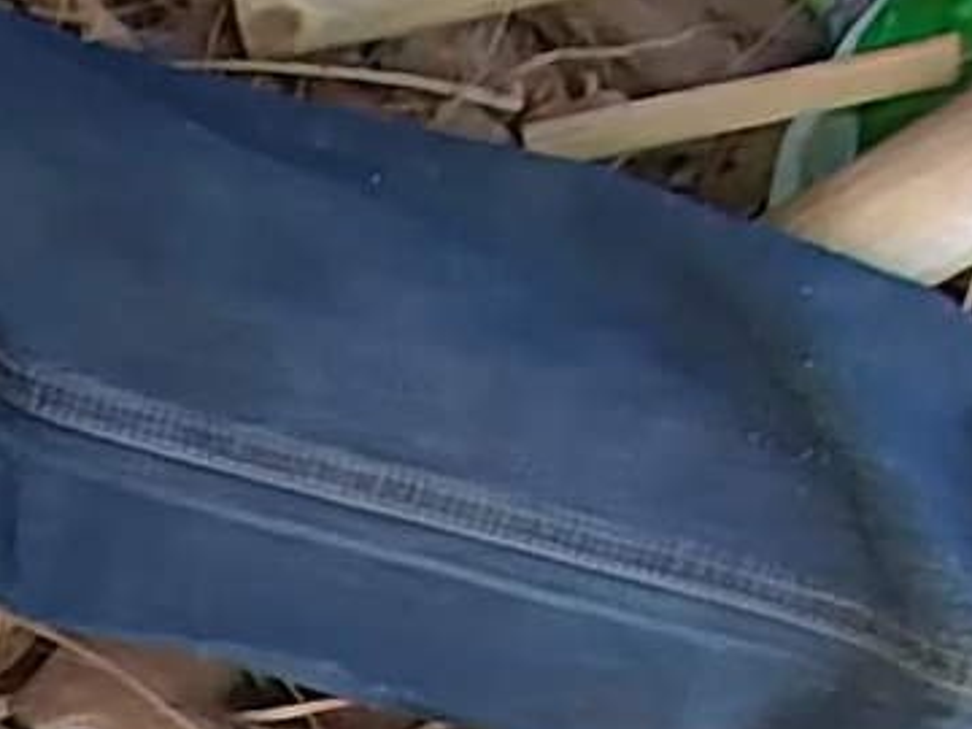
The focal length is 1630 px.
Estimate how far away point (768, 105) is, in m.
0.558
